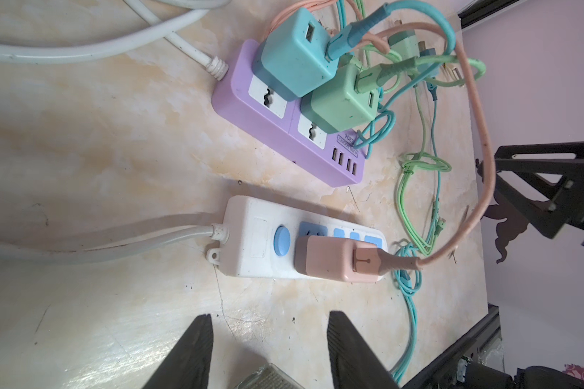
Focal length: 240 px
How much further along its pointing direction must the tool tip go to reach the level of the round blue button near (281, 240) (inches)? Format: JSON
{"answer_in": 3.2}
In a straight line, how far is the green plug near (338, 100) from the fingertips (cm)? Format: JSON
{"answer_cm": 14.5}
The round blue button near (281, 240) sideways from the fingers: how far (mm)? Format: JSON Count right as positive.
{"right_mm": 11}
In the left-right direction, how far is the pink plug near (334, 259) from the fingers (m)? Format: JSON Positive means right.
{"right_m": 0.044}
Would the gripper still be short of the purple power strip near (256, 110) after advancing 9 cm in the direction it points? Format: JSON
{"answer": true}
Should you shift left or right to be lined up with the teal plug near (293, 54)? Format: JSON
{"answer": "right"}
